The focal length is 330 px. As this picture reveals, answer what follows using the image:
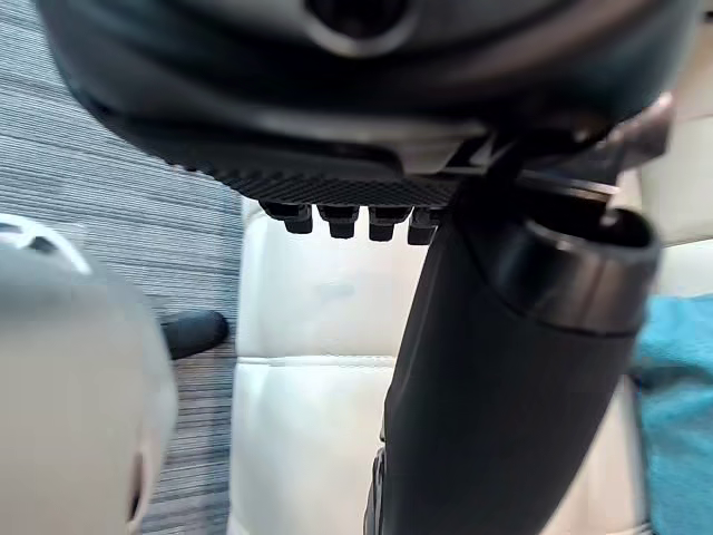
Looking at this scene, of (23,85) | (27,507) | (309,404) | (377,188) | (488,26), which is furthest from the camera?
(23,85)

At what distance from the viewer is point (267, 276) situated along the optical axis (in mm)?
326

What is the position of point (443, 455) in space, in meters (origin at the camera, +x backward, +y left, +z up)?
(-0.059, -0.013, -0.030)

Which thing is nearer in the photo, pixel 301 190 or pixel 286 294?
pixel 301 190

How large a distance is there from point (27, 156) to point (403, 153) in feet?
2.311

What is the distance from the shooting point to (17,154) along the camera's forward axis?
1.585 feet

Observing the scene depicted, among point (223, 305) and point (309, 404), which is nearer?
point (309, 404)

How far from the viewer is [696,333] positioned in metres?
0.320

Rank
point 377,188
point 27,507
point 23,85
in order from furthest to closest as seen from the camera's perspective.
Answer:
point 23,85
point 27,507
point 377,188

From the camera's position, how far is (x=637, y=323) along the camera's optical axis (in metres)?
0.045

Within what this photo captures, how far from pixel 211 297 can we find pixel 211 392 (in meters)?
0.161

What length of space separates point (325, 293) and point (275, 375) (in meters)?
0.090

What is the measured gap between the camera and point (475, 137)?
0.048 m

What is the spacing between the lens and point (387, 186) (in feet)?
0.203

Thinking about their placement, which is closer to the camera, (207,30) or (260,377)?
(207,30)

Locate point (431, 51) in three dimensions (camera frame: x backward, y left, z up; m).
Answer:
(-0.039, -0.007, 0.028)

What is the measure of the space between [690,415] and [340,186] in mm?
442

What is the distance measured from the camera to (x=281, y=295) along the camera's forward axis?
30.3 centimetres

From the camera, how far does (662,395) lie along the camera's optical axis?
35.6 centimetres

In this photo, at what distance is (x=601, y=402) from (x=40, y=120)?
76.4 cm

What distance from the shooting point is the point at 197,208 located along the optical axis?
589 mm

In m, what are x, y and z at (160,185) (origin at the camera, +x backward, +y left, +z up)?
(-0.567, 0.359, 0.172)

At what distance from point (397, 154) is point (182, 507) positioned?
66.3 cm
